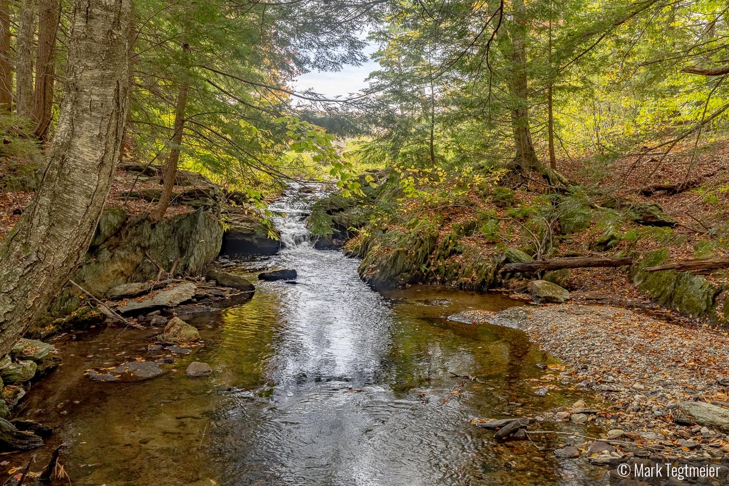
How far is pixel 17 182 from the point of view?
30.0 feet

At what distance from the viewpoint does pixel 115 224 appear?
1039cm

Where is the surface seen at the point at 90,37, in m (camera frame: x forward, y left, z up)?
(2.26, 1.60, 1.20)

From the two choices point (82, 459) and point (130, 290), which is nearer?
point (82, 459)

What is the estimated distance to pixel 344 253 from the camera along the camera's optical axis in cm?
1917

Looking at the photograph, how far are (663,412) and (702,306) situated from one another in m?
4.90

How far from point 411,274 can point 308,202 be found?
25.8 feet

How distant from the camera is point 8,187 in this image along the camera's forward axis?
949 centimetres

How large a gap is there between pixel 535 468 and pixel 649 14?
799 cm

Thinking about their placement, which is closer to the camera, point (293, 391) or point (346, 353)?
point (293, 391)

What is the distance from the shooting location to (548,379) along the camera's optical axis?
6.01 m

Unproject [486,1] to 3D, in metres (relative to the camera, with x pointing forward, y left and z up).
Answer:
(4.05, -1.27, 2.53)

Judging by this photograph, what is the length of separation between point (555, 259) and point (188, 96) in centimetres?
1046

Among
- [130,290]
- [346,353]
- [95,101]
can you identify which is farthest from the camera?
[130,290]

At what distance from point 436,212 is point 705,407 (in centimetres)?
1129

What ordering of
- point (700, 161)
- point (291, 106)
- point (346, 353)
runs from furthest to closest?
1. point (700, 161)
2. point (346, 353)
3. point (291, 106)

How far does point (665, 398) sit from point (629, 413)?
1.89 feet

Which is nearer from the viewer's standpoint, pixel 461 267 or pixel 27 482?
pixel 27 482

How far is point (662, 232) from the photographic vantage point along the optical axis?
34.4 feet

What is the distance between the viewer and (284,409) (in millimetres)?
5539

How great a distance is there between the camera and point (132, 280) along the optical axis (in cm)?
1048

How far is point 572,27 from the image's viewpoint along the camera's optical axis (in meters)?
11.2

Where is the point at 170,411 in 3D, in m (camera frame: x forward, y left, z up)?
(5.28, 2.66, -2.31)
